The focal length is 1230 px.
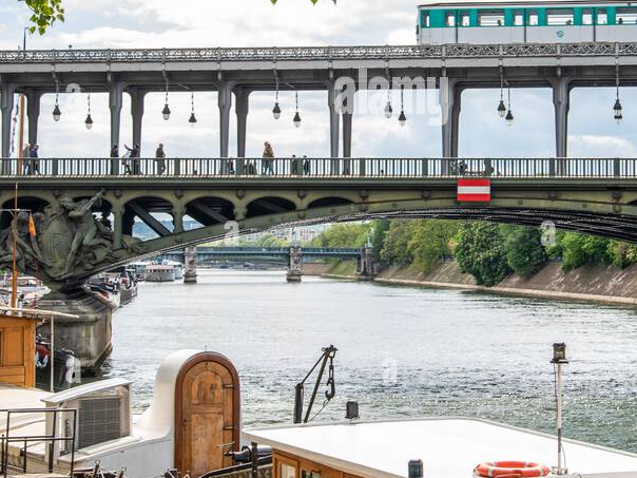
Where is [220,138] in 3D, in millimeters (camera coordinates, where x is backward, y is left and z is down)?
(-60597, 4794, -4949)

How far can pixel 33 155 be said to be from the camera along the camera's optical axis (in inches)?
2269

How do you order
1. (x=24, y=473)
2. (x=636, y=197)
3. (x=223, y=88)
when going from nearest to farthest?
(x=24, y=473) → (x=636, y=197) → (x=223, y=88)

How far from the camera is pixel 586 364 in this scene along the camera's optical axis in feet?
183

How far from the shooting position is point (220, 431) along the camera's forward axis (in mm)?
23678

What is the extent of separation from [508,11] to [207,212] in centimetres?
1837

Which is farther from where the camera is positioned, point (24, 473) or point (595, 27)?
point (595, 27)

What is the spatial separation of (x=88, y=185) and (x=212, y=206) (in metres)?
6.22

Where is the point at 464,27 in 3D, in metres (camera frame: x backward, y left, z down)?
(-61.01, -7.36, -10.63)

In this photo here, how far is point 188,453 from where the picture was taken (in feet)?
76.7

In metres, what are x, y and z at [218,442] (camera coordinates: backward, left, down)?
(-23.70, 1.87, 3.83)

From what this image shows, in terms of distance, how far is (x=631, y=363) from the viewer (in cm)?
5603

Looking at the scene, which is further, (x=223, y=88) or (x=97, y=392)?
(x=223, y=88)

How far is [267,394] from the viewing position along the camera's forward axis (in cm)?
4518

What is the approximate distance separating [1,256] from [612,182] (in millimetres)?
26370

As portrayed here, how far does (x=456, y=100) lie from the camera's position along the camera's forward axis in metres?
61.3

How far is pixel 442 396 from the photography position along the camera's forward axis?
45.7 m

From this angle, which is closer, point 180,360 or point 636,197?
point 180,360

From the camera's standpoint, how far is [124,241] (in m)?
55.7

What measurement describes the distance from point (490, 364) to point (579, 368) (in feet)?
14.6

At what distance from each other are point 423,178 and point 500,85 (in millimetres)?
11696

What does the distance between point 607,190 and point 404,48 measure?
1216cm

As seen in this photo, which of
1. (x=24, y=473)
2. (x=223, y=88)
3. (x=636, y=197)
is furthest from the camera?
(x=223, y=88)
